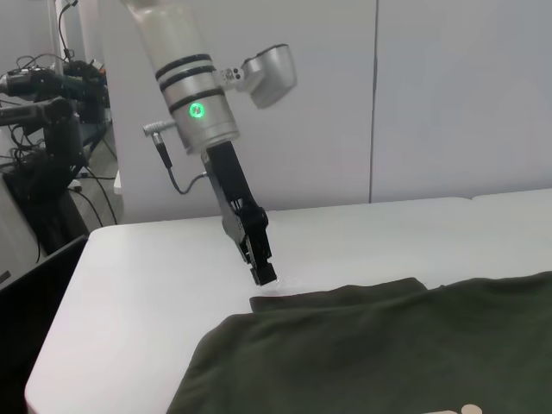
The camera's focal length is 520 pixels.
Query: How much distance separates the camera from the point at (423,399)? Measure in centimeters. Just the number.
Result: 38.5
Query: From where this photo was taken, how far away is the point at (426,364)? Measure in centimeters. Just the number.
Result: 42.5
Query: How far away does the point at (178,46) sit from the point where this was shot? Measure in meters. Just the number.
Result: 0.465
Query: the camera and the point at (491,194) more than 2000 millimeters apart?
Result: No.
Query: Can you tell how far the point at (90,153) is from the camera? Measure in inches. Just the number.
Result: 66.1
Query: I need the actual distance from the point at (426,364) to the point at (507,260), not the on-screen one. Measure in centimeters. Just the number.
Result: 25.6
